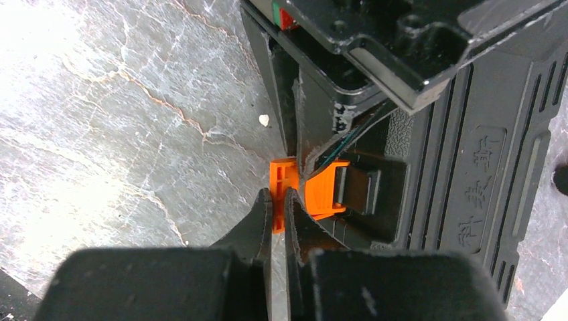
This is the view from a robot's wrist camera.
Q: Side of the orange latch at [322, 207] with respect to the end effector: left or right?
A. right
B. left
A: A
